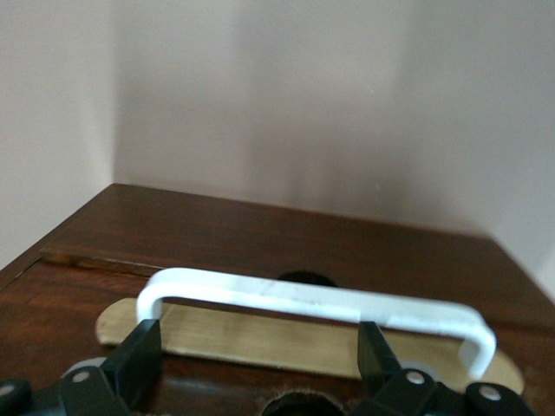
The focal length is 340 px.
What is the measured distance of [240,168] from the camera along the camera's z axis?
0.932 ft

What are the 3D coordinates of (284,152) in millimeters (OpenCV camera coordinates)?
(3, -48, 275)

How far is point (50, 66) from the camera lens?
251 mm

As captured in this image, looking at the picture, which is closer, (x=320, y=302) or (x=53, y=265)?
(x=320, y=302)

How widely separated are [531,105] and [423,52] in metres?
0.093

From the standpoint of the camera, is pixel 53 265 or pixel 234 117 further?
pixel 234 117

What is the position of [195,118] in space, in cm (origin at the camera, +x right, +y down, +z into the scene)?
(-6.7, -7.4, 26.5)

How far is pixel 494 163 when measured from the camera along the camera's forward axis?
271 millimetres

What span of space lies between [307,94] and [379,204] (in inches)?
4.42

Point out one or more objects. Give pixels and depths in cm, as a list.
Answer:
- pale-wood plate (286, 342): 16.1 cm
- drawer (234, 336): 16.0 cm
- white U-shaped bar handle (312, 299): 14.6 cm

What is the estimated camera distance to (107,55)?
0.246 m

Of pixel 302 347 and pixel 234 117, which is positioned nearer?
pixel 302 347

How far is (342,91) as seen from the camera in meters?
0.250

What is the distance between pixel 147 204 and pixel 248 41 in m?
0.144

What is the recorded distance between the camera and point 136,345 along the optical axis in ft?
0.413

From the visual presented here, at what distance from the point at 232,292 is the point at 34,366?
86mm

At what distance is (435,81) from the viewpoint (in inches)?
9.61

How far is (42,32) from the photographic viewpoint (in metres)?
0.240
